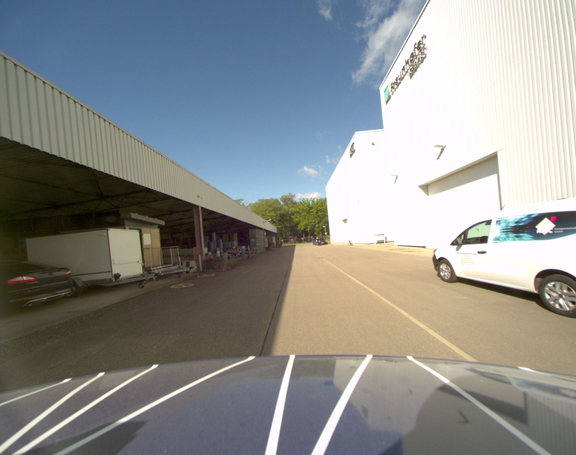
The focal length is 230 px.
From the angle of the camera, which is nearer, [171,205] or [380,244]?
[171,205]

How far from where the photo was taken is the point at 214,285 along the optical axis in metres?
9.32

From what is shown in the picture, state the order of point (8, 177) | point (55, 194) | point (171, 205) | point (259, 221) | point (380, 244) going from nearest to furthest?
point (8, 177)
point (55, 194)
point (171, 205)
point (380, 244)
point (259, 221)

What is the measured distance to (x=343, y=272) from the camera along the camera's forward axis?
10578mm

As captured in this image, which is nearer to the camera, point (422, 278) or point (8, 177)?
point (422, 278)

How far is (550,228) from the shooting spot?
11.6ft

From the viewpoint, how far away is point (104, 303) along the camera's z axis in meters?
7.33

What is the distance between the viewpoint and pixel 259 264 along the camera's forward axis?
667 inches

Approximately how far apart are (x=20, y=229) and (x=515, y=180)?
21.0 m

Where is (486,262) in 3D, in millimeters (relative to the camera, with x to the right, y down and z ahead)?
(4124, 726, 4614)

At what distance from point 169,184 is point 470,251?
11288mm

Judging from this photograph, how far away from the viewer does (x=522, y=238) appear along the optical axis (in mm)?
3950

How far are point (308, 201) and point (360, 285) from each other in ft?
234

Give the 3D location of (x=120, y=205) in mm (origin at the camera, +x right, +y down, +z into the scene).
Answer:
(-11841, -1481, 16552)

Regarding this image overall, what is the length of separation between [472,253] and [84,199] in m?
18.5

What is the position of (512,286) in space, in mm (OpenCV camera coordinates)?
(4150, 1101, 4071)

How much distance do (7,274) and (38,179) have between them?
6359 mm

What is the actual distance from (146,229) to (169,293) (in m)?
5.07

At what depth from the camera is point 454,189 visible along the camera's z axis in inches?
521

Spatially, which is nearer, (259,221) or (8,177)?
(8,177)

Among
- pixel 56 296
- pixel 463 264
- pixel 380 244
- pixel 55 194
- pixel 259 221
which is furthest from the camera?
pixel 259 221

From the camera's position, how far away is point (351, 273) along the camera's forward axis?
32.6ft

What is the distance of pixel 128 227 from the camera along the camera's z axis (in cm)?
1063
